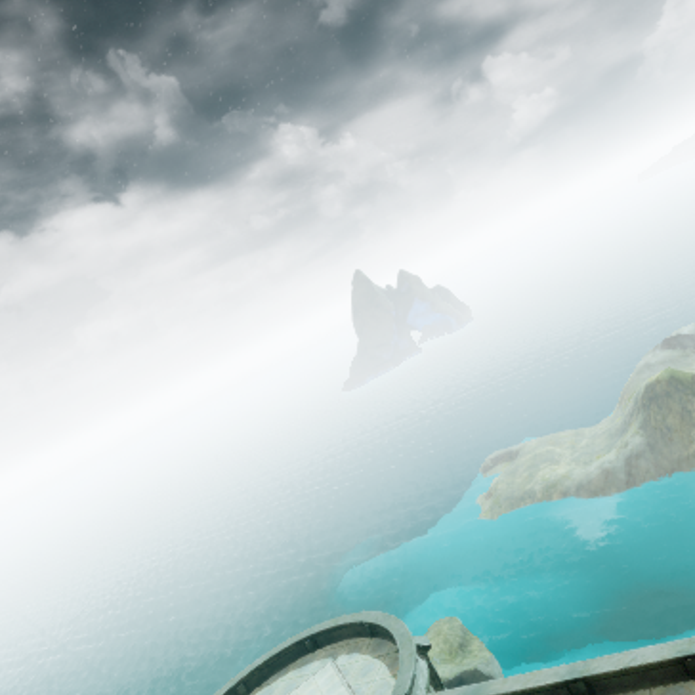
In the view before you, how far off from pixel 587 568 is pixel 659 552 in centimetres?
616

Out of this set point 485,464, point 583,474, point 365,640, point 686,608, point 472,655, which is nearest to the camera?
point 365,640

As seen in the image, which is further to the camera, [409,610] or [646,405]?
[409,610]

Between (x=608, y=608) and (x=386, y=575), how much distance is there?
1058 inches

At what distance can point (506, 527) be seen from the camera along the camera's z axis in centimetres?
5750

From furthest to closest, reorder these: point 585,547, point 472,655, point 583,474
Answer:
1. point 583,474
2. point 585,547
3. point 472,655

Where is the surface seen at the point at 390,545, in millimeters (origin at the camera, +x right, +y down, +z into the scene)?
(6293, 25652, 80381)

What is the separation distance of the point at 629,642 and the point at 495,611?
1180 cm

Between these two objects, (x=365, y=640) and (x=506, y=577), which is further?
(x=506, y=577)

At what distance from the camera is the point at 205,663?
81260mm

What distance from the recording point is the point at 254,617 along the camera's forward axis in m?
83.3

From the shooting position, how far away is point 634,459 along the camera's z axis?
5111cm

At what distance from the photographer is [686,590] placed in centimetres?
4145

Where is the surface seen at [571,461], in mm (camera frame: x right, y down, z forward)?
(22974, 11491, 59262)

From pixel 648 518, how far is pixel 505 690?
3404cm

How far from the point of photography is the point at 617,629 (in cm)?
4275

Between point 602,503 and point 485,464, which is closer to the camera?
point 602,503

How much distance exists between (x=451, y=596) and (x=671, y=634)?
18.2 m

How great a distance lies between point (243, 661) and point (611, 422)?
4802 centimetres

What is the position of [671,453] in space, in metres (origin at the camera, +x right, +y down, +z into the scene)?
(27.96, 9.14, 49.00)

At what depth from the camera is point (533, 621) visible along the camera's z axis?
151 feet

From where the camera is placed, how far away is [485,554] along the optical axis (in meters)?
56.8

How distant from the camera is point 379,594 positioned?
6557 centimetres
